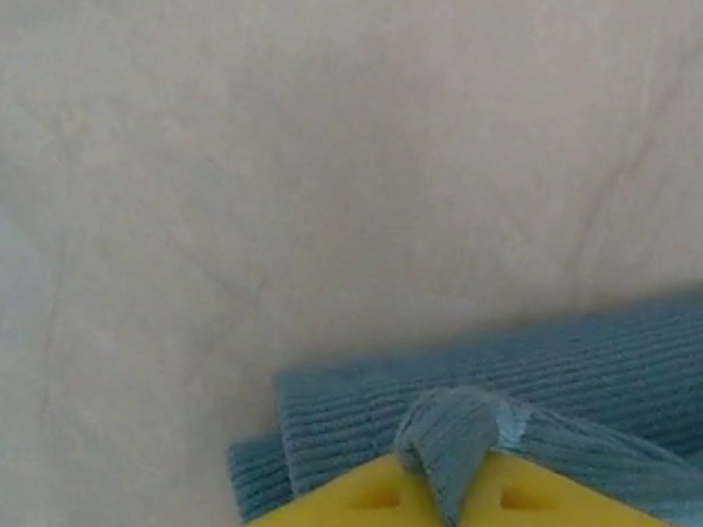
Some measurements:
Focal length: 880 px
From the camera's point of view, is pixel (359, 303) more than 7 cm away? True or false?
True.

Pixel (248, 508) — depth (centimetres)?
Roughly 14.1 cm from the viewpoint.

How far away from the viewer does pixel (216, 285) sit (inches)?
Roughly 5.6 in from the viewpoint.

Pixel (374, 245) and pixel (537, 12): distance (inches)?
I'd say 1.8 in.

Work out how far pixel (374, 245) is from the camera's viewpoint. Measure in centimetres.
Looks like 14.1 cm.

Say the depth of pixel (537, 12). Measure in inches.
5.3 in, roughly.

